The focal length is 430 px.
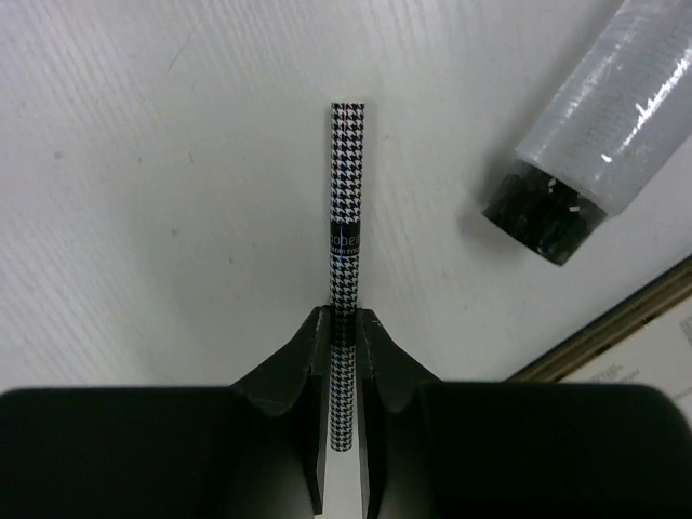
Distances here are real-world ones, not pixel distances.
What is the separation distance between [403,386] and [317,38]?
9.6 cm

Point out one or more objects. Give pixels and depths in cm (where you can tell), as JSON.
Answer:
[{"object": "table", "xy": [162, 162], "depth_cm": 12.9}, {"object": "houndstooth pencil", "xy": [346, 216], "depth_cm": 13.5}, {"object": "black-capped clear bottle", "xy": [595, 131]}]

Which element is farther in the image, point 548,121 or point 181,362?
point 181,362

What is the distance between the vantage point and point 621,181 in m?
0.11

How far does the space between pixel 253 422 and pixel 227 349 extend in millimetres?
122

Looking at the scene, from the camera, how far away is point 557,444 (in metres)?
0.03

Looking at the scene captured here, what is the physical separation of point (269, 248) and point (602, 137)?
0.10 m

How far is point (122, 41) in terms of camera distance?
4.50 inches

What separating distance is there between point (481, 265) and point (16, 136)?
15.3 centimetres

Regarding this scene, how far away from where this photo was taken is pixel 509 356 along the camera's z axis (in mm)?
172

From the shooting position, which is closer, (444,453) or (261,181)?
(444,453)

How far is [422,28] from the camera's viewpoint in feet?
0.39

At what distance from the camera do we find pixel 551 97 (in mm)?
132

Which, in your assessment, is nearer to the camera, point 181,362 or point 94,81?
point 94,81

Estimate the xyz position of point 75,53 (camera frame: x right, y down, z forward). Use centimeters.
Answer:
(-7.3, -5.6, 11.5)

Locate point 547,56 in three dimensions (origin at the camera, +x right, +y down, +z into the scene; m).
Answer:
(0.062, -0.060, 0.126)

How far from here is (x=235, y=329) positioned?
15.5cm

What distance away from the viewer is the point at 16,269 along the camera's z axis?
0.14 m
